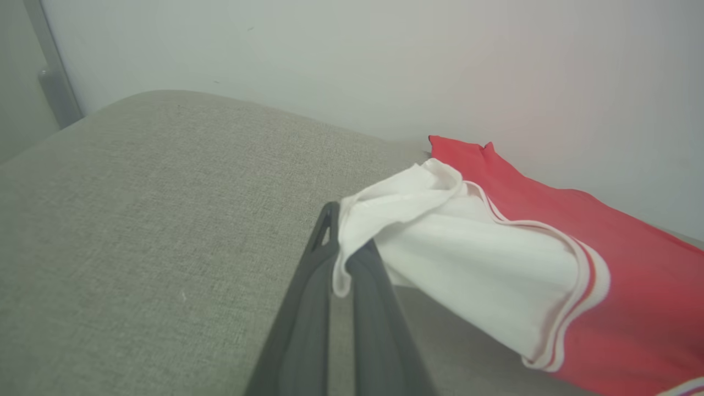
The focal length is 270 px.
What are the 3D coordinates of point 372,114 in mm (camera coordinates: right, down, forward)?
(43, -142, 509)

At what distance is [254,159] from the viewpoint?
25.9cm

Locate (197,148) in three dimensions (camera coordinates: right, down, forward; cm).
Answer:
(-14.6, -3.9, 25.5)

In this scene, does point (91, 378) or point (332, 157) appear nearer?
point (91, 378)

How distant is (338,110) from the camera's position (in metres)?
0.515

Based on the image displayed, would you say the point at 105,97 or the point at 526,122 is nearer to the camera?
the point at 526,122

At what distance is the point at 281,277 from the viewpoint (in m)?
0.174

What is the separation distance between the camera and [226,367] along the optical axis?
13.4 centimetres

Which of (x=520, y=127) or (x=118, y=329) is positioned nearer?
(x=118, y=329)

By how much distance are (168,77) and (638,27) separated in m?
0.803

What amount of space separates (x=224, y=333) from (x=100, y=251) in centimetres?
9.8

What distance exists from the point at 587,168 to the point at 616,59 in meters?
0.209

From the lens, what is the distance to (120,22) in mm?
466

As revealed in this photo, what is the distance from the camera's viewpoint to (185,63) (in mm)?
500

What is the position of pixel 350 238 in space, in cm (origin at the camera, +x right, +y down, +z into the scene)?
(0.0, 1.5, 8.2)

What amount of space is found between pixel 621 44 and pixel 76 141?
0.703 m

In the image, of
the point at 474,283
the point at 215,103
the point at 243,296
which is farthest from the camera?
the point at 215,103

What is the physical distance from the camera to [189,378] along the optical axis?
12.7cm

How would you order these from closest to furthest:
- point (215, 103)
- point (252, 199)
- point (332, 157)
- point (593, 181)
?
point (252, 199) < point (332, 157) < point (215, 103) < point (593, 181)

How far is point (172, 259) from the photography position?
16.8 cm

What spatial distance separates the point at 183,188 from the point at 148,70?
0.471m

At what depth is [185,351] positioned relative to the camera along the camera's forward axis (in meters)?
0.134

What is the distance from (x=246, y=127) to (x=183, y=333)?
0.223m
